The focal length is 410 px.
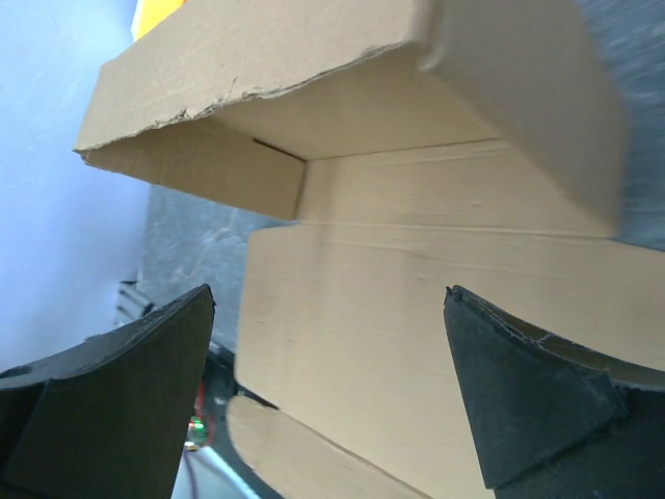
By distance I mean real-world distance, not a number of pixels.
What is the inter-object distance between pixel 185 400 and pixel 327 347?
0.754 feet

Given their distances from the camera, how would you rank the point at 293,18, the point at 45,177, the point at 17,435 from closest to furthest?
the point at 17,435 → the point at 293,18 → the point at 45,177

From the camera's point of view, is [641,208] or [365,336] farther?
[365,336]

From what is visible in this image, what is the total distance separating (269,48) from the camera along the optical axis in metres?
0.115

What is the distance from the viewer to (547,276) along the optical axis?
0.230 m

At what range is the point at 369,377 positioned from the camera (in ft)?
1.030

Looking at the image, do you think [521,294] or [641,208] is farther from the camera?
[521,294]

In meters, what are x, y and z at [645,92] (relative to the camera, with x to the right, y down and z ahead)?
(0.159, -0.081, 0.204)

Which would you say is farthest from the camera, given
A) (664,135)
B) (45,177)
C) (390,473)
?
(45,177)

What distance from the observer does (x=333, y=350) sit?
340mm

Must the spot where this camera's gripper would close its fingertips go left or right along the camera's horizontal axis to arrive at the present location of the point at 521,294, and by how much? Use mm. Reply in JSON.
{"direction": "right", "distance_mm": 114}

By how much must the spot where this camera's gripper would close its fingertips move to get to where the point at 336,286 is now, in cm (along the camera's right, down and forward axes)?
(0.5, 1.3, 19.2)

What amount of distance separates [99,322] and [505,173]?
2.370ft

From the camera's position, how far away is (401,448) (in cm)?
28.9

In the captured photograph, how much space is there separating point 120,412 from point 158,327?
2.4 cm

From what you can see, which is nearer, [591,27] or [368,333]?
[591,27]

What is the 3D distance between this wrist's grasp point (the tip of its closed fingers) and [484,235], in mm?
149

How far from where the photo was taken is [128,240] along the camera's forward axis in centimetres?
72.9

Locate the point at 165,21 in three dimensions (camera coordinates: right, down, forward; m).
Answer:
(-0.075, -0.103, 0.180)

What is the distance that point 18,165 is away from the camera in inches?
23.82

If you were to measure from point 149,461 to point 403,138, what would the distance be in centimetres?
23.2

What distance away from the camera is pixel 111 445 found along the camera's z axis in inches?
3.15

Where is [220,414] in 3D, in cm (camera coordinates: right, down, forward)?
(-12.5, 18.2, 45.1)

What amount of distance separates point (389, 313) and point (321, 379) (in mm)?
91

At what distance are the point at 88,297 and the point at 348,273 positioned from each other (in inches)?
22.56

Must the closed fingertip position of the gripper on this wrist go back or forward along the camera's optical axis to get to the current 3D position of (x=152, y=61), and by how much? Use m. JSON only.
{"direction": "forward", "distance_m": 0.035}

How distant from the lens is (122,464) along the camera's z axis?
84 millimetres
